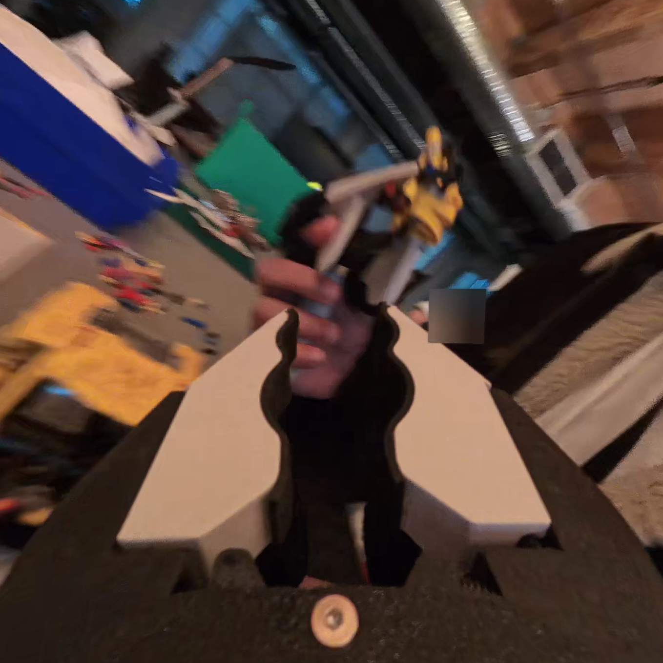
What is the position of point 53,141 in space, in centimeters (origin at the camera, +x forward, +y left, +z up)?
(45.7, 30.7, 21.0)

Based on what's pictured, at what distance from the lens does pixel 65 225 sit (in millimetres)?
447

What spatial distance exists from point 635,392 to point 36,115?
611mm

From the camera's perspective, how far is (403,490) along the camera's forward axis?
70mm

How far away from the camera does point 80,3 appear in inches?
194.40

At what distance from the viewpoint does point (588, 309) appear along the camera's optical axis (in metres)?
0.283

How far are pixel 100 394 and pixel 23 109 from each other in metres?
0.423

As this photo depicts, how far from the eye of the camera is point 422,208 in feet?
0.631

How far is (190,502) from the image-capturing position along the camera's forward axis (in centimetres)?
6.8

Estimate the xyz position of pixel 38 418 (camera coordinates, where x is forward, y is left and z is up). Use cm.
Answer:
(20.4, 14.9, -4.5)

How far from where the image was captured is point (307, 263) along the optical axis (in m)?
0.270

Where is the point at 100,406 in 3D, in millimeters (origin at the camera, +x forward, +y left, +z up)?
(187, 108, -36)

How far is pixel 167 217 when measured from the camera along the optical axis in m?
0.764

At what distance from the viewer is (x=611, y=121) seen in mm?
3112
